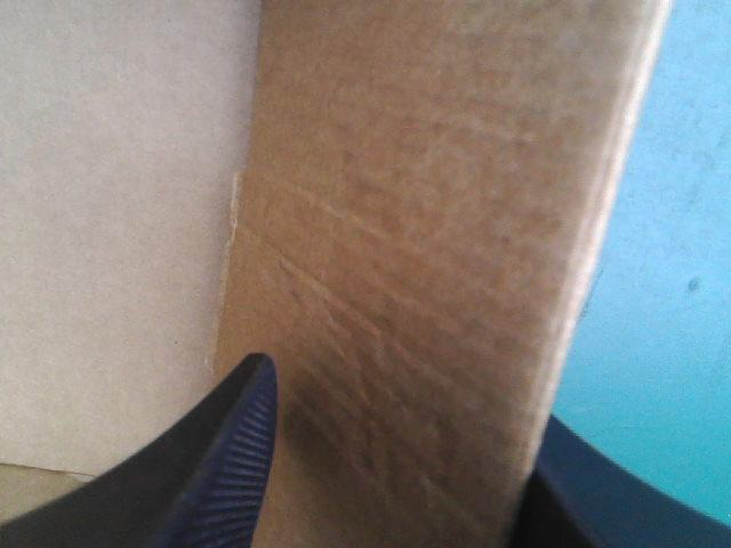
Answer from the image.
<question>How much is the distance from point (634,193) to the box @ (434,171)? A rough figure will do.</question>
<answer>Straight line: 12 centimeters.</answer>
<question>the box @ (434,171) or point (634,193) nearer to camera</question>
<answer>It's the box @ (434,171).</answer>
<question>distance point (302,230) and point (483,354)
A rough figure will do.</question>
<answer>Roughly 6 centimeters.</answer>
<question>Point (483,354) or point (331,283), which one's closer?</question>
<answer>It's point (483,354).</answer>
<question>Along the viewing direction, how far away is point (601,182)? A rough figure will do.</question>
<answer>7 centimeters.</answer>
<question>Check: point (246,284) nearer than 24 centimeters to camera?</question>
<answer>yes</answer>
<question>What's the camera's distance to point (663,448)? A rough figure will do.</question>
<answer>It's about 20 centimeters away.</answer>
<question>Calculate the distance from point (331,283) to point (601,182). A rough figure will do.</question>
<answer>I'd say 6 centimeters.</answer>
